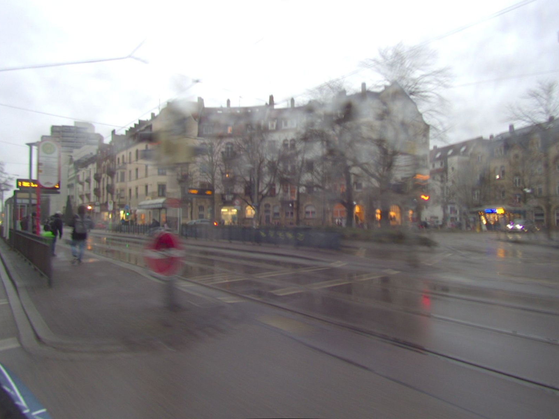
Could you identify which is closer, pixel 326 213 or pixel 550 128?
pixel 550 128

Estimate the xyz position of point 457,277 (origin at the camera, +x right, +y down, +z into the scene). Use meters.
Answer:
(4.65, 1.73, 9.01)

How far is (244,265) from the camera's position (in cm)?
1235

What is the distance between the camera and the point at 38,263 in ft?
27.8

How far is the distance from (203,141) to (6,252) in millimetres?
43652

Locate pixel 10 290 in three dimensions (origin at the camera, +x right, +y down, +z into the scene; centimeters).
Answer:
(-609, 179, 803)

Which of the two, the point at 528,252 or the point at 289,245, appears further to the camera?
the point at 528,252

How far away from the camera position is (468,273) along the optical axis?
386 inches

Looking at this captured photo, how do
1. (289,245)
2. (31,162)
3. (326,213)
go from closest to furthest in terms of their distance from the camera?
(31,162), (289,245), (326,213)

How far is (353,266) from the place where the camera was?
36.4 feet

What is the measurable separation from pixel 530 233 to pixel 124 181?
6566 cm

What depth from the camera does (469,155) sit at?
73912 millimetres

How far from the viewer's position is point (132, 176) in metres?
65.9

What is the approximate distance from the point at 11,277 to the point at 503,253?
27244 mm

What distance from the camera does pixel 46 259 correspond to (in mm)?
7418

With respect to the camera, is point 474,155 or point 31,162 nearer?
point 31,162

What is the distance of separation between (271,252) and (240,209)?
614 inches

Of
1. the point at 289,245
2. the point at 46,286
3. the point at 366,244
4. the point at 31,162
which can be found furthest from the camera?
the point at 366,244

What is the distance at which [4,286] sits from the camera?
8.72 metres

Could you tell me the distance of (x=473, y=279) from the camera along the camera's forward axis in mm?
8776

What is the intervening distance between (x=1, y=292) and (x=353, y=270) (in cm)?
893

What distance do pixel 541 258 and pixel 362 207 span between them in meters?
26.4

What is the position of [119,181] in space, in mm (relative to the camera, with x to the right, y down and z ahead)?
(-31247, -5274, 68799)
